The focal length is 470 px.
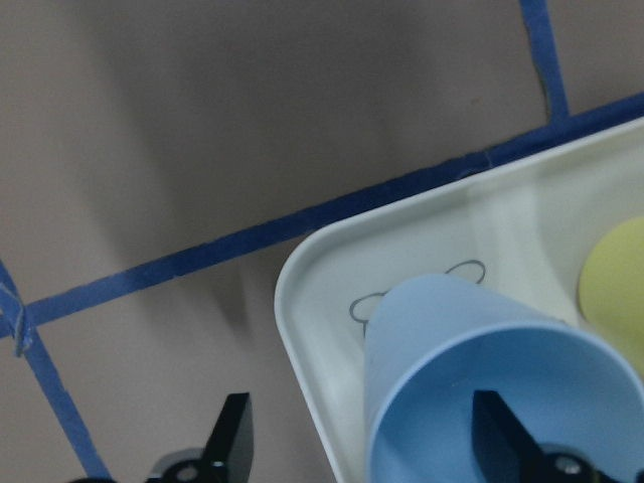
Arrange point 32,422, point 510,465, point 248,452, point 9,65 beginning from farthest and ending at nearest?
point 32,422
point 9,65
point 248,452
point 510,465

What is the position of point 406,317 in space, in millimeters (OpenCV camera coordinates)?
(27, 25, 155)

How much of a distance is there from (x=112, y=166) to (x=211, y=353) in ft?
0.28

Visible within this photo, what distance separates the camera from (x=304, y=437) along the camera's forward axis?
21.0 centimetres

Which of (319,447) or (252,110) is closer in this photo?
(252,110)

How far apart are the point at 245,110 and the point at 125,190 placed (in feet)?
0.19

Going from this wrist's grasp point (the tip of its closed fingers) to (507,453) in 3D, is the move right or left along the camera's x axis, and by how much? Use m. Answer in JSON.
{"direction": "right", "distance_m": 0.035}

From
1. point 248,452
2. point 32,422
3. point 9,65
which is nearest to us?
point 248,452

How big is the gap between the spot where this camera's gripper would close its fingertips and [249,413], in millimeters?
40

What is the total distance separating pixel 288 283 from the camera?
0.609ft

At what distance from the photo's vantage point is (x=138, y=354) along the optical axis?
19.9 cm

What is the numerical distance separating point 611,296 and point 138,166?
0.621 feet

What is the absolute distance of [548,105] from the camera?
0.608ft

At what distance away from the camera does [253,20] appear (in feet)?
0.57

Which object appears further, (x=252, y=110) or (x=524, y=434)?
(x=252, y=110)

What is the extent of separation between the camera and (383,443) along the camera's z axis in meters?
0.15

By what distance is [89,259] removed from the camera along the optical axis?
190mm

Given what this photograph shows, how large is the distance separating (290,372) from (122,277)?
81mm

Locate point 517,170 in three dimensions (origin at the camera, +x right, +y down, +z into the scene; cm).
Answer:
(7.6, -2.9, 18.4)

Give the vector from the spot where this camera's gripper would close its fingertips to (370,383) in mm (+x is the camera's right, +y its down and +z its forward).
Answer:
(1, -16, -21)

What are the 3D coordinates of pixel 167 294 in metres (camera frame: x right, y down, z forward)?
(-0.065, 0.021, 0.194)

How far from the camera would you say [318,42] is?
17.7cm

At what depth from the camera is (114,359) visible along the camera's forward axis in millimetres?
199

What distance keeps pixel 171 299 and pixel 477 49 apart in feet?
0.52

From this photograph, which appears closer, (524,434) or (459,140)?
(524,434)

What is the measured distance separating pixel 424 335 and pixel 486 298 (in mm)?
43

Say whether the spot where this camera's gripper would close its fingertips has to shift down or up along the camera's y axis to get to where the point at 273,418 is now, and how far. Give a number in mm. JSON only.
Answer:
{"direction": "down", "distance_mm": 20}
